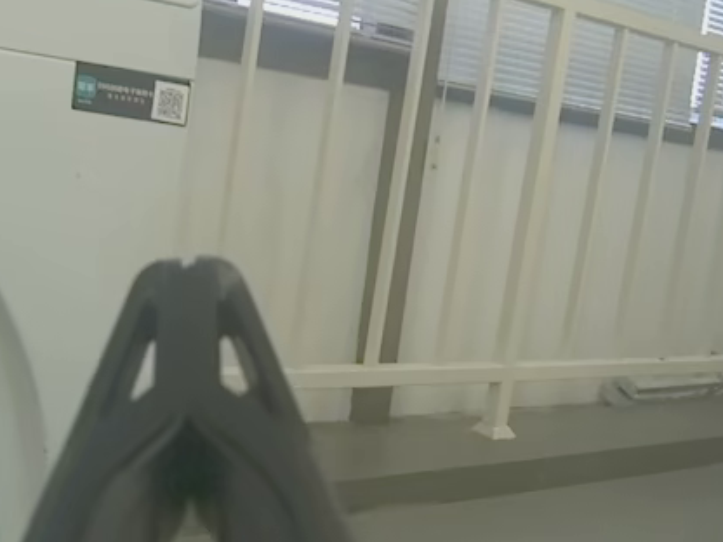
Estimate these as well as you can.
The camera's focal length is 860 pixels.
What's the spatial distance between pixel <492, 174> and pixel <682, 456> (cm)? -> about 78 centimeters
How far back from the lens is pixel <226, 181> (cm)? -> about 135 centimeters
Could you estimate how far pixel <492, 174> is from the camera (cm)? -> about 168 centimeters
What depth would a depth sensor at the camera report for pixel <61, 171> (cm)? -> about 39 centimeters
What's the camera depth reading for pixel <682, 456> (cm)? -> about 203 centimeters
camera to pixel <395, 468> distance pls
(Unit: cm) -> about 166 centimeters
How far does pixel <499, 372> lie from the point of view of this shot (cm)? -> about 179 centimeters
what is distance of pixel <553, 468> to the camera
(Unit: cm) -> about 182 centimeters
